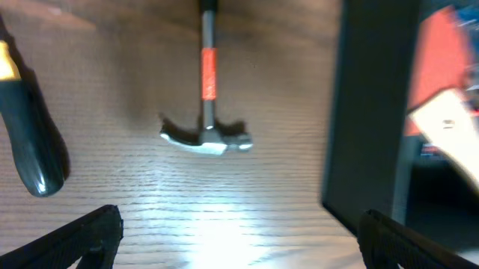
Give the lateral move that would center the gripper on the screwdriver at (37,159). 12.9 centimeters to the left
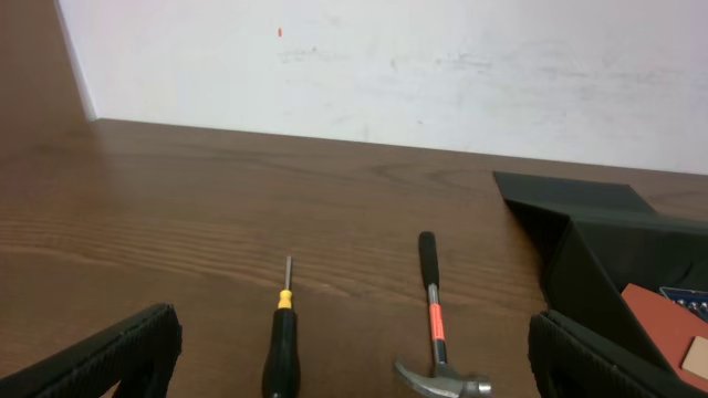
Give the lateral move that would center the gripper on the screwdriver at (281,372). 5.0 centimeters to the left
